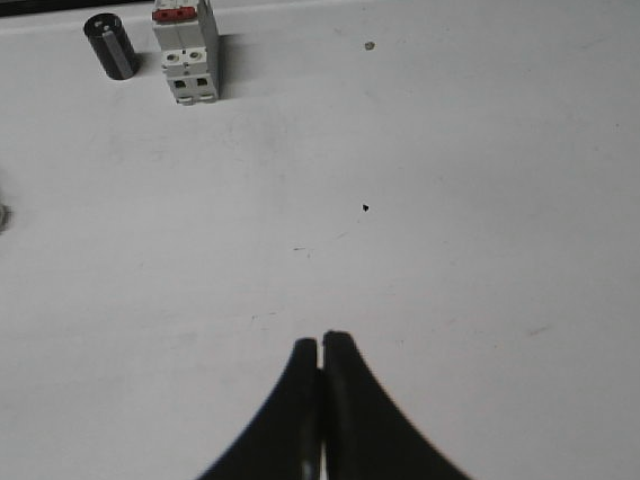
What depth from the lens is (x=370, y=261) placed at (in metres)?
0.37

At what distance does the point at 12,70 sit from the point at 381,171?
13.39 inches

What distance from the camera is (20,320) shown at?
370mm

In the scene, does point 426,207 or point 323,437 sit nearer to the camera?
point 323,437

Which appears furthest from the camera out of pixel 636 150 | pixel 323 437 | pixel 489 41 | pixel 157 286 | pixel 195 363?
pixel 489 41

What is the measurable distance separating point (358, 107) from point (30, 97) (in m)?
0.28

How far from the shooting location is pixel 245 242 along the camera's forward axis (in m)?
0.39

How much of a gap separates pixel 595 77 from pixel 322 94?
21.7 cm

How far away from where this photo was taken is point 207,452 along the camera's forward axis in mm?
320

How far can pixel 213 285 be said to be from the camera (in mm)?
373

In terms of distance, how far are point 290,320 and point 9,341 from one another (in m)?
0.18

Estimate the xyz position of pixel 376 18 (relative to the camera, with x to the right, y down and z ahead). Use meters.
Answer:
(0.051, -0.198, 0.494)

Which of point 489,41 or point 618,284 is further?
point 489,41

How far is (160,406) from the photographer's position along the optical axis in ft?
1.10

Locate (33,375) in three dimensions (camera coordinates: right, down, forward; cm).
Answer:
(-17.8, 8.4, 35.0)

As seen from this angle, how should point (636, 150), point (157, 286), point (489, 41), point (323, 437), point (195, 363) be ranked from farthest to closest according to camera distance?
point (489, 41) > point (636, 150) > point (157, 286) > point (195, 363) > point (323, 437)

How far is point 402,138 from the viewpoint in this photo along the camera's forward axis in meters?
0.42

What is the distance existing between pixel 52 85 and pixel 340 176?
10.56 inches

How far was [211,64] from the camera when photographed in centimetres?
44.2

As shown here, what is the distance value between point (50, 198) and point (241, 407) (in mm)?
221

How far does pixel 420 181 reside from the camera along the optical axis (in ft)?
1.32

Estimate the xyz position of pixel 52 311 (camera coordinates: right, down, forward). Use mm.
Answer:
(-177, 47, 371)

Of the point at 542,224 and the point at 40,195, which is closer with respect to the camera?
the point at 542,224
